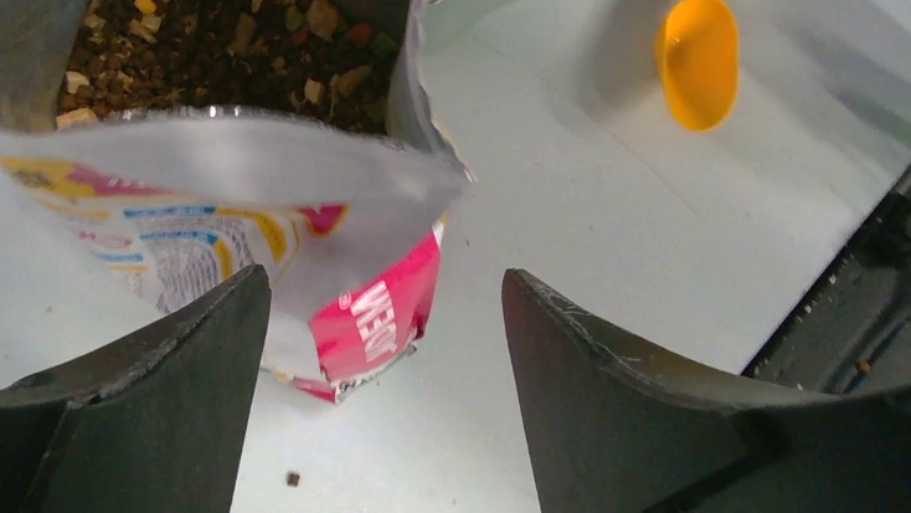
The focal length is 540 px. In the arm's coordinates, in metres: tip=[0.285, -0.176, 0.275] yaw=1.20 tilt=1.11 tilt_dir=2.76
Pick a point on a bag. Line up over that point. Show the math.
Bag: pixel (196, 193)
Where the gripper would land: (380, 290)
Error right in the picture ≈ -0.053 m
Error up in the picture ≈ 0.026 m
Picture right, in the arm's axes = (cos(yaw), sin(yaw)) = (cos(1.20), sin(1.20)) = (0.362, 0.932)
Picture up, in the arm's axes = (-sin(yaw), cos(yaw)) = (-0.932, 0.362)
Move = error right · picture right + error up · picture up = -0.053 · (0.362, 0.932) + 0.026 · (-0.932, 0.362) = (-0.043, -0.040) m
Target = tip + move = (0.285, -0.176) + (-0.043, -0.040) = (0.242, -0.216) m
Distance to move = √((-0.043)² + (-0.040)²) = 0.059 m
Lined up before the move (within 0.02 m)? 0.059 ≥ 0.02, so no
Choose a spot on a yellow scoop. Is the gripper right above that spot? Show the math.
Yellow scoop: pixel (696, 40)
Where the gripper would land: (380, 290)
Error right in the picture ≈ 0.263 m
Error up in the picture ≈ 0.221 m
Picture right, in the arm's axes = (cos(yaw), sin(yaw)) = (cos(1.20), sin(1.20)) = (0.362, 0.932)
Picture up, in the arm's axes = (-sin(yaw), cos(yaw)) = (-0.932, 0.362)
Move = error right · picture right + error up · picture up = 0.263 · (0.362, 0.932) + 0.221 · (-0.932, 0.362) = (-0.111, 0.325) m
Target = tip + move = (0.285, -0.176) + (-0.111, 0.325) = (0.174, 0.149) m
Distance to move = √((-0.111)² + 0.325²) = 0.343 m
Lined up (within 0.02 m)? 0.343 ≥ 0.02, so no
